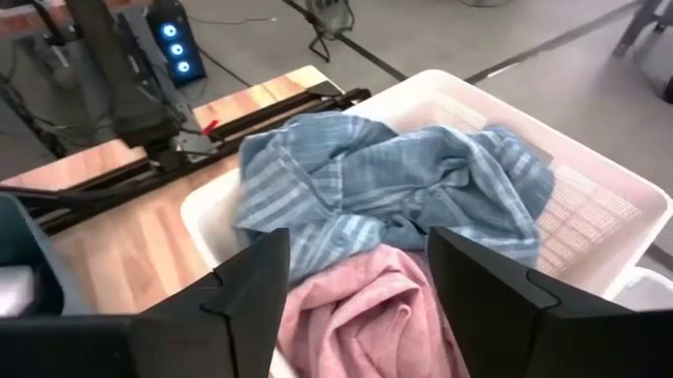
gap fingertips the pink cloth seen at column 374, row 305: 24.4 centimeters
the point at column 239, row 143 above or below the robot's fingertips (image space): above
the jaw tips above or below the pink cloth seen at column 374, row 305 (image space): above
